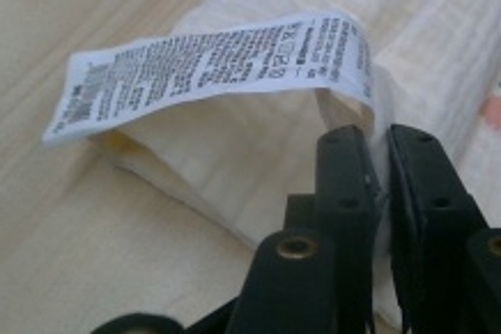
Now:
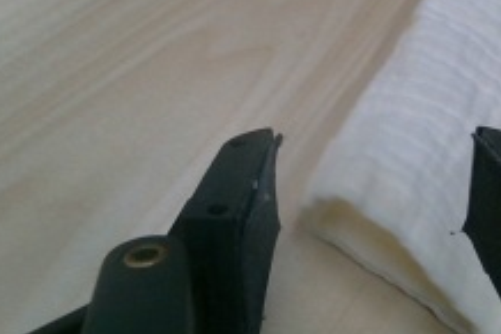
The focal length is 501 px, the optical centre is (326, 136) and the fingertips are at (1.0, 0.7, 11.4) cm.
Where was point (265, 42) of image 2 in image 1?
out of view
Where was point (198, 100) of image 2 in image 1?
[49, 9]
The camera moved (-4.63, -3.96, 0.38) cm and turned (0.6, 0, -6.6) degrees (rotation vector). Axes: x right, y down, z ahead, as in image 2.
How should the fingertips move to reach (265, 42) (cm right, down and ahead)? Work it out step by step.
Same point in image 1: out of view, so can't triangulate
Estimated depth: about 18.3 cm
Right of the camera = (x - centre x) * depth / focal length = (265 - 326) * 18.3 / 501 = -2.2 cm
Down from the camera = (y - centre y) * depth / focal length = (42 - 136) * 18.3 / 501 = -3.4 cm
Offset = (right, down, depth) - fingertips = (-2.2, -3.4, 18.3) - (1.0, 0.7, 11.4) = (-3.2, -4.1, 6.9) cm
Would the fingertips close on that exact spot? no
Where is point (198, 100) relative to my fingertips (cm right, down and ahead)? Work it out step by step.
Same point in image 1: (49, 9)
Lens distortion: small
Corrected for the turn = (49, 9) rotated by (-0.6, 0, 6.6) degrees = (66, -16)
Disparity in x = 66 - 198 = -132 px
Pixels from centre = 66 - 326 = -260 px
Depth = (focal length * move right - pixels from centre * move ahead) / disparity = (501 * (-4.63) - (-260) * 0.38) / (-132) = (-2319.63 - (-98.8)) / (-132) = -2220.83 / (-132) = 16.8 cm
Right of the camera = (x - centre x) * depth / focal length = (198 - 326) * 16.8 / 501 = -4.3 cm
Down from the camera = (y - centre y) * depth / focal length = (100 - 136) * 16.8 / 501 = -1.2 cm
Offset = (right, down, depth) - fingertips = (-4.3, -1.2, 16.8) - (1.0, 0.7, 11.4) = (-5.3, -1.9, 5.4) cm
Would the fingertips close on that exact spot? no
